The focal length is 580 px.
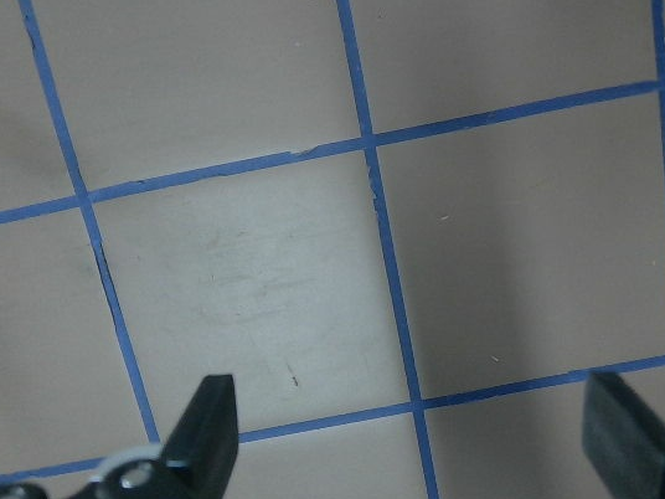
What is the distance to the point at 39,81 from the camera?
18.49 inches

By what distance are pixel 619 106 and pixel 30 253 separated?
1.643ft

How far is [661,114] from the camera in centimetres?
45.1

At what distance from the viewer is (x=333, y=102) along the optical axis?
18.19 inches

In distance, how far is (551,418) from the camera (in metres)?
0.52

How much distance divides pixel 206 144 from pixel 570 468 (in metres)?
0.44

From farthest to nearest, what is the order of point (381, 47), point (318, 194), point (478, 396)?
point (478, 396)
point (318, 194)
point (381, 47)

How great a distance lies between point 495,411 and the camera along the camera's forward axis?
20.46 inches

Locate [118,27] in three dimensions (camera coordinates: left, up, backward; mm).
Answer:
(165, 171, -457)

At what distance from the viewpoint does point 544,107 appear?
454mm

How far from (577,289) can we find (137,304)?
0.38m

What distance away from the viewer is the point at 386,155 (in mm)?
470

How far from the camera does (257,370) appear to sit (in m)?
0.52

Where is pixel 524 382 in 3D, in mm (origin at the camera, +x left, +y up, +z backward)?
(-172, -120, -512)

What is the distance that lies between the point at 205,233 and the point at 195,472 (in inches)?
15.40

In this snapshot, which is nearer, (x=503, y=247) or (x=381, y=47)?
(x=381, y=47)

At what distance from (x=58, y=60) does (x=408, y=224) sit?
30.5cm

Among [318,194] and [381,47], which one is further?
[318,194]

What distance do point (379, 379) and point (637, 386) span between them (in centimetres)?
23.3

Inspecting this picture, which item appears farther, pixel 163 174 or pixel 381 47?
pixel 163 174

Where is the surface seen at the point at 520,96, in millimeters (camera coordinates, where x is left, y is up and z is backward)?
(-150, 122, -453)

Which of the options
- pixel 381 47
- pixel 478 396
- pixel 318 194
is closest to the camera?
pixel 381 47

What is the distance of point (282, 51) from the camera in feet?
1.49
